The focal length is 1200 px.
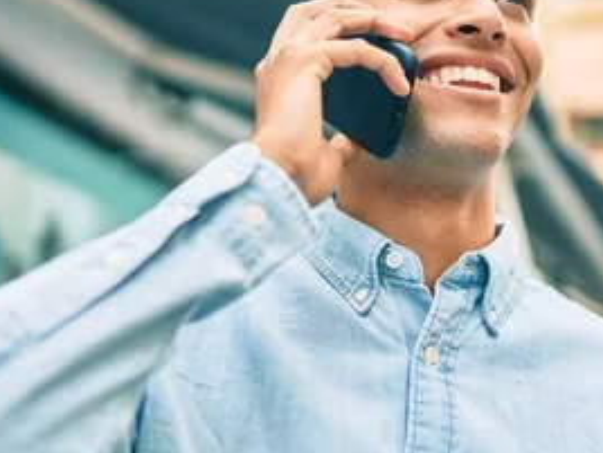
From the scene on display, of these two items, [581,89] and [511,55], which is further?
[581,89]

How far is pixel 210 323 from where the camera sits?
126cm

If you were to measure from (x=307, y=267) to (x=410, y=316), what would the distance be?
125 mm

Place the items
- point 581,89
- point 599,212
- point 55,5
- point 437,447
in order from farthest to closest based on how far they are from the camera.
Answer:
point 581,89, point 599,212, point 55,5, point 437,447

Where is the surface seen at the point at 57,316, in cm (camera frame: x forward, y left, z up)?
(97, 19, -7)

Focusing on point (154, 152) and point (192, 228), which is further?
point (154, 152)

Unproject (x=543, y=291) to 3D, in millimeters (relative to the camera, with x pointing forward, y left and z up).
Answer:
(1381, -281, -76)

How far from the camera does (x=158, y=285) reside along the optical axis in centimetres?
100

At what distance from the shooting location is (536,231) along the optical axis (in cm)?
644

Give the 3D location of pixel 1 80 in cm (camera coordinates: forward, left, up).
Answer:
(400, 98, 48)

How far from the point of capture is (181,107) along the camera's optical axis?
4682 mm

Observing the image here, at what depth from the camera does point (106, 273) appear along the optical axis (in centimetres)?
99

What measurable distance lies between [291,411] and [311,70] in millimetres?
337

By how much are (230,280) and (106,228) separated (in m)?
4.05

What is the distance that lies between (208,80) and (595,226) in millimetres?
3150

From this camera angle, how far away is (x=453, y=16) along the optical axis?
1343 mm

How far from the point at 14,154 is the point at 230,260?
3.51 meters

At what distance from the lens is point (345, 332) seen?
1.26m

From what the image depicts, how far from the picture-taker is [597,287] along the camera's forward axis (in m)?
7.80

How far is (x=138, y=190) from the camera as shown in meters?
5.00

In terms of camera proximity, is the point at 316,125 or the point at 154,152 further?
the point at 154,152

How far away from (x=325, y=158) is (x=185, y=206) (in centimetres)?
15

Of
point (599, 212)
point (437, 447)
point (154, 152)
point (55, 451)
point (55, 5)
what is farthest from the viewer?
point (599, 212)
